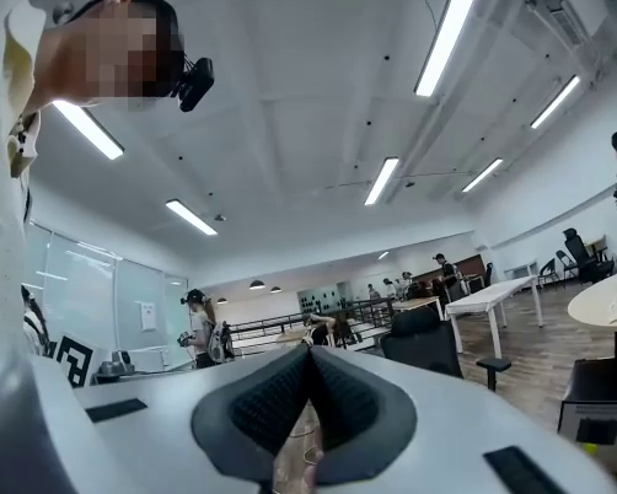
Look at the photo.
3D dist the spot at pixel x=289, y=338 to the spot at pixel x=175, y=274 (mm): 3081
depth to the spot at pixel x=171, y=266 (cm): 375.2
